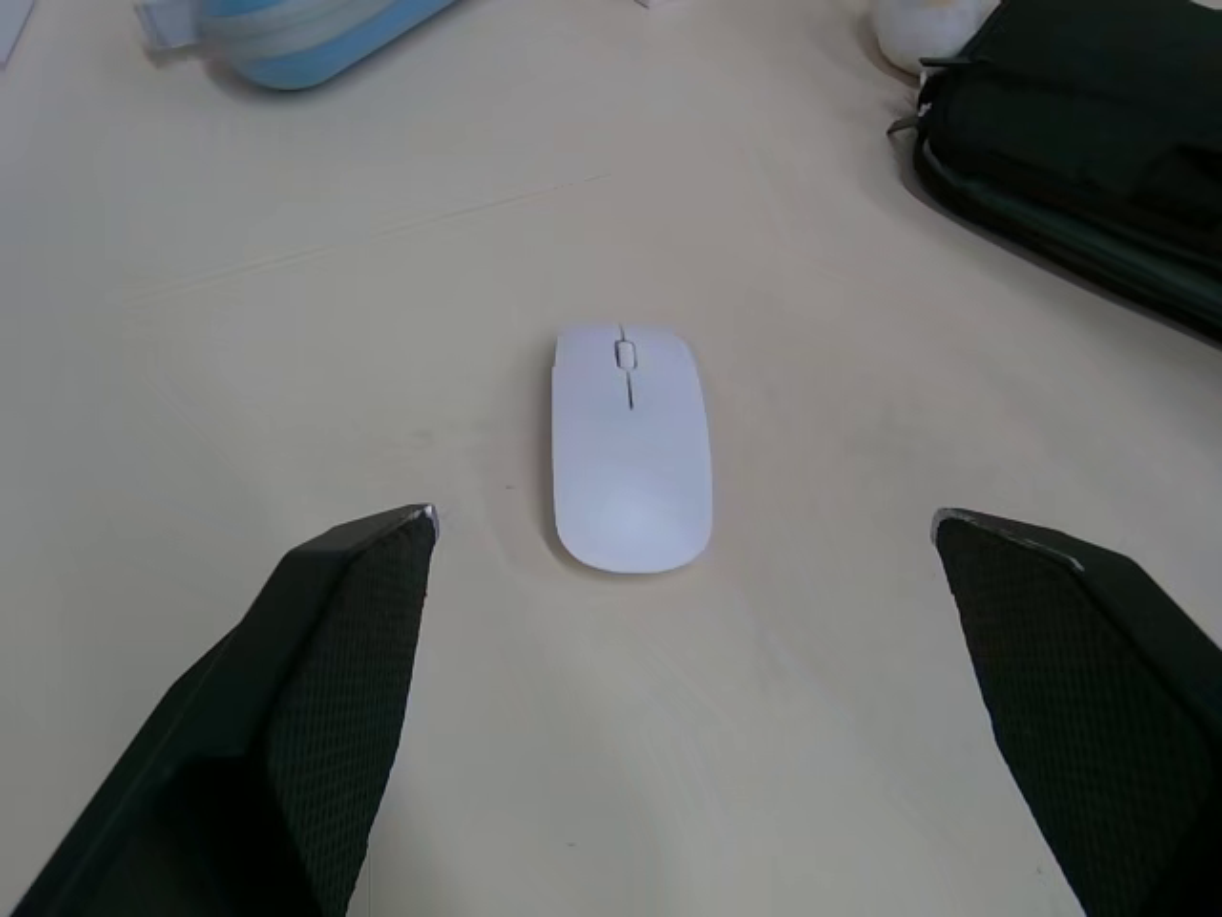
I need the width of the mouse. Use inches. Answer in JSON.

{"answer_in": 2.2}

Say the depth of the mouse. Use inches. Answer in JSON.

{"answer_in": 10.9}

